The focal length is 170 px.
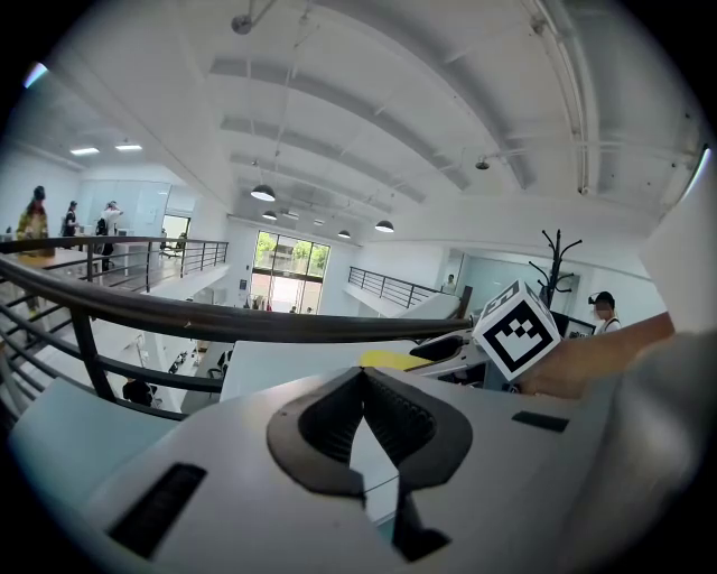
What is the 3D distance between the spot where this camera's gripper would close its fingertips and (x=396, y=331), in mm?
516

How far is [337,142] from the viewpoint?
3054mm

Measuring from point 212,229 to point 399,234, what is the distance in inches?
240.07

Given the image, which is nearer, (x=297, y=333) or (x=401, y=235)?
(x=297, y=333)

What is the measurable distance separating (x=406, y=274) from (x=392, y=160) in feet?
10.644

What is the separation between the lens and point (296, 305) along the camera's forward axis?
6.939 meters

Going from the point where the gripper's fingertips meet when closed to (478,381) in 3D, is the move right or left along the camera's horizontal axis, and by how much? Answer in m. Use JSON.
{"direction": "right", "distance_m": 0.136}

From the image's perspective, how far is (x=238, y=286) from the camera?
6125 millimetres

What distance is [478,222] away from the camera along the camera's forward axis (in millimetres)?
3519

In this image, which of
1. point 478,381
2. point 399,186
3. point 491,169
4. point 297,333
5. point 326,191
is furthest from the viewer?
point 326,191

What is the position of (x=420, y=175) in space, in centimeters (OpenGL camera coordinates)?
(146.7, 273.5, -363.2)

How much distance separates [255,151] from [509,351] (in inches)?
212.79

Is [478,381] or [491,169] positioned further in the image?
[491,169]

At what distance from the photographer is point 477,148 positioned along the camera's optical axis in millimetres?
2132

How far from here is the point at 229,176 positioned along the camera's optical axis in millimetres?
3696

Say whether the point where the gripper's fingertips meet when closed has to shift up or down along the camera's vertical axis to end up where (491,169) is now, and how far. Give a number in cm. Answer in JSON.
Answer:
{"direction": "up", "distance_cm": 236.7}

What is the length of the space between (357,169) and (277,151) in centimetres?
191.4

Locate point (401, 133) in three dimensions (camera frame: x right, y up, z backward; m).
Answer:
(0.726, 2.739, -2.402)

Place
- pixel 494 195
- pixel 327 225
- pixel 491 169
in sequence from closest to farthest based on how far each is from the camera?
pixel 491 169 → pixel 494 195 → pixel 327 225

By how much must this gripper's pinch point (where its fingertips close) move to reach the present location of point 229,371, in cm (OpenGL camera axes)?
(-19.7, -6.9, -8.1)

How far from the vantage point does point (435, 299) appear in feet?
10.189

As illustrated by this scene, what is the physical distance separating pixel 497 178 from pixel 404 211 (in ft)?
10.397

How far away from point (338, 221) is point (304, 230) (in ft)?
4.687

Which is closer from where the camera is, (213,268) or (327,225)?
(213,268)

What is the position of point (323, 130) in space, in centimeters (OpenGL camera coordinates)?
(-76.8, 314.5, -267.2)

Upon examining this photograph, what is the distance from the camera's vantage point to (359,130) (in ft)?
8.404

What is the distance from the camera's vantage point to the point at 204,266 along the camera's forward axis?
13.144ft
